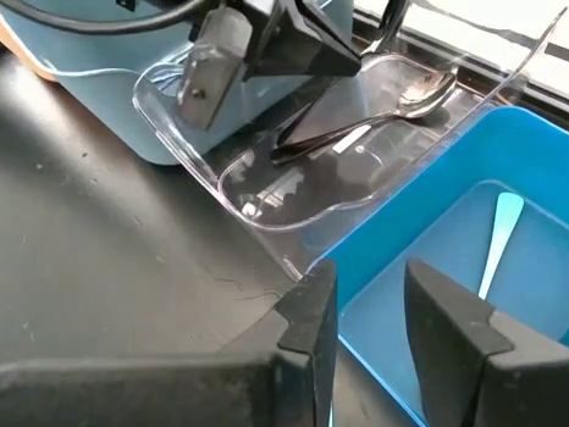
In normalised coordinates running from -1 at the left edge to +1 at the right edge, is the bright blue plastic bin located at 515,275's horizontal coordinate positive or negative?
positive
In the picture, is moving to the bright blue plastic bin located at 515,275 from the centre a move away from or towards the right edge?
towards
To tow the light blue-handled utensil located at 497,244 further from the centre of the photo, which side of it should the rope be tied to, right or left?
right
